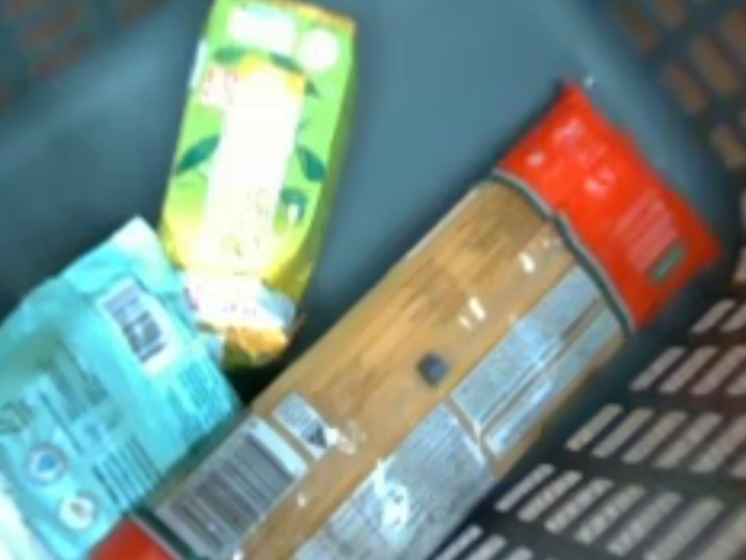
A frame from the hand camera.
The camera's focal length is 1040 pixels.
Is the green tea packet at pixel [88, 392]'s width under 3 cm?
no
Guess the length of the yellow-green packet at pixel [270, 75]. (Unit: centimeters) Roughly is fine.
13
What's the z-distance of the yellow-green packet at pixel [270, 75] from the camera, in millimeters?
383
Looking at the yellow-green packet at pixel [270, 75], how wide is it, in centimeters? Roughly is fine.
6
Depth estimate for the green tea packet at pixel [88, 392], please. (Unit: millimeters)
334
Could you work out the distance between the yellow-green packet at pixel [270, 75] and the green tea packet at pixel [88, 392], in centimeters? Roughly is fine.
13
